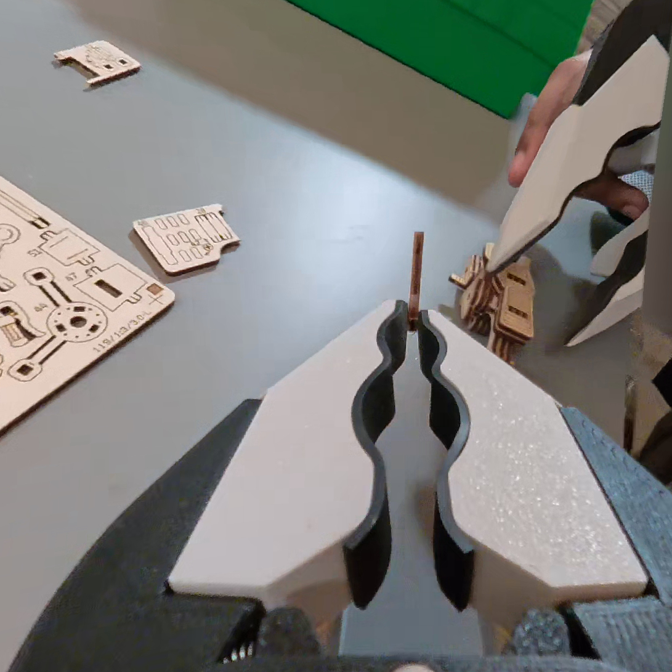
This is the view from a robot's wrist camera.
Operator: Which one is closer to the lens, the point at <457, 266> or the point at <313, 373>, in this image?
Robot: The point at <313, 373>.
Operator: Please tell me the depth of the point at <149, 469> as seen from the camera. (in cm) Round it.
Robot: Around 16 centimeters.
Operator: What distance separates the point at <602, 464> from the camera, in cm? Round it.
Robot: Around 8 centimeters.
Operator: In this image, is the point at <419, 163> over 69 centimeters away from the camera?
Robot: No.
